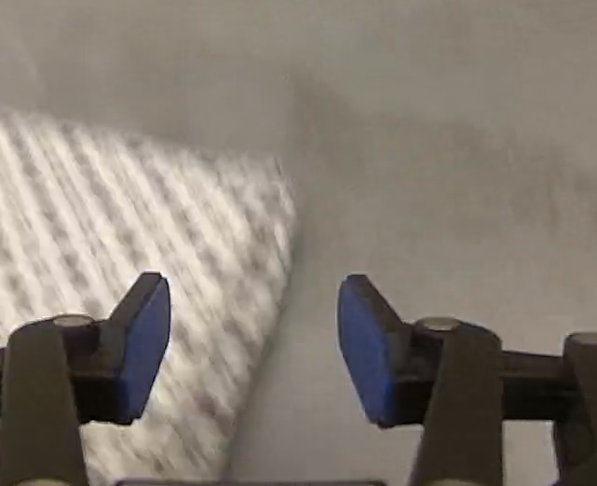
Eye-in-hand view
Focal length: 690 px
Compute the depth difference, the point at (485, 76) minus the point at (142, 236). My estimate is 9.0 cm.
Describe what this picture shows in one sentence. A robot gripper with two dark fingers and blue pads is held over a plain grey surface, with part of a light, patterned cloth-like item on the left.
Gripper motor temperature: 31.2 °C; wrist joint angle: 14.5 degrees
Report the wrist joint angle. 14.5 degrees
How much distance separates the camera from the point at (91, 296)? Roughly 23.6 cm.
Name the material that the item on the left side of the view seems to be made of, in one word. Fabric
Given the spot seen at (573, 153) and the point at (541, 338), return the one closer to the camera. Pretty sure it's the point at (541, 338).
Tell me if the point at (435, 224) is farther away than the point at (15, 74). Answer yes or no. no
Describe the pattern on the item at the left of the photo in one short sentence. It has rows of dark, broken stripes on a whitish background.
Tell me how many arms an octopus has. An octopus has eight arms.
